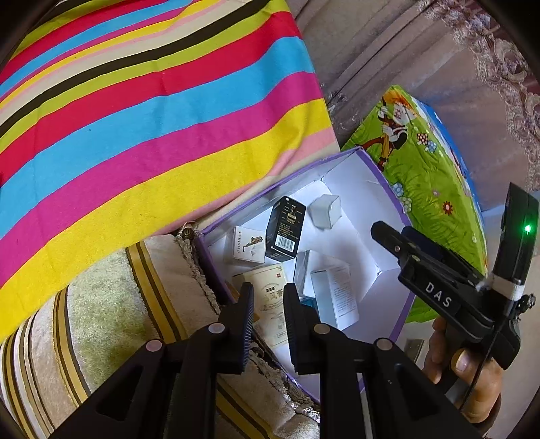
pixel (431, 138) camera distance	35.7 cm
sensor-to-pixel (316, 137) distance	23.7 cm
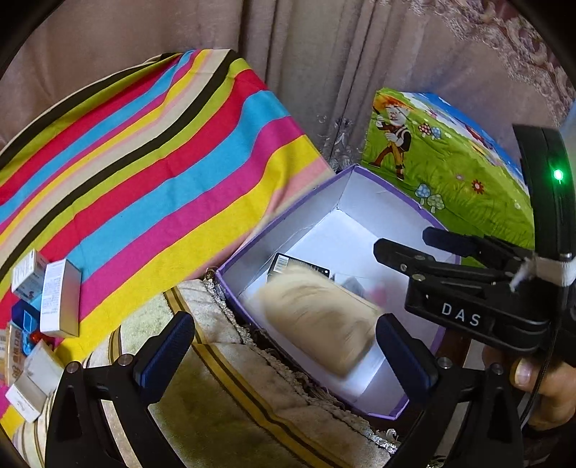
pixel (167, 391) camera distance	9.5 cm
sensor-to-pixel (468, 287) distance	7.3 cm
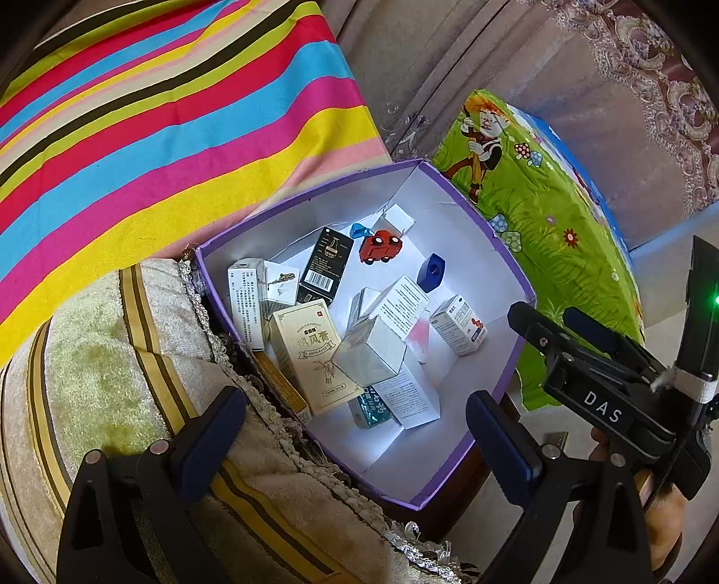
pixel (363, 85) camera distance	64.7 cm
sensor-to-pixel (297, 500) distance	8.3 cm
